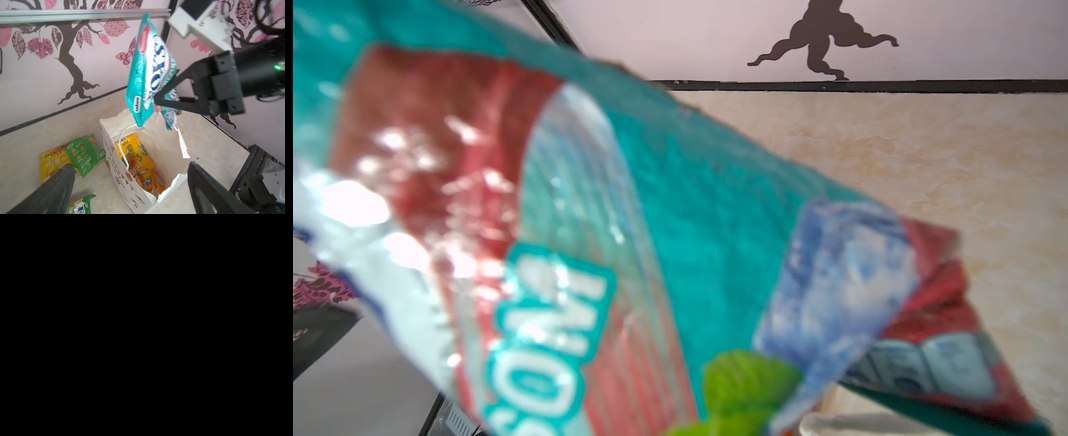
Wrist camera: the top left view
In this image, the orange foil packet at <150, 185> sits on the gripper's right.
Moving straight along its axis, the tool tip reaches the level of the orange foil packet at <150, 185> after 16.9cm.
